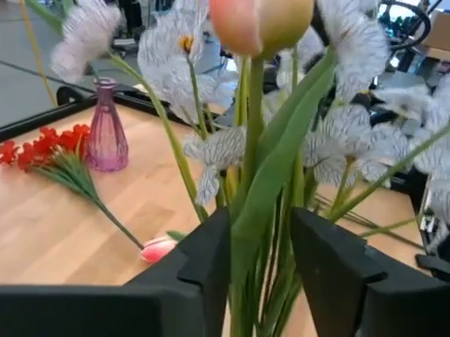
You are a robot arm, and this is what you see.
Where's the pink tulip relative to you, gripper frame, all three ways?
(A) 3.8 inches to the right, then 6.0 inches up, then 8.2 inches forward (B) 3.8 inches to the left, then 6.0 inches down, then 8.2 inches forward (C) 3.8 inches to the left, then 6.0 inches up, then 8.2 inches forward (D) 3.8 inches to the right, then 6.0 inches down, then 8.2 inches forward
B
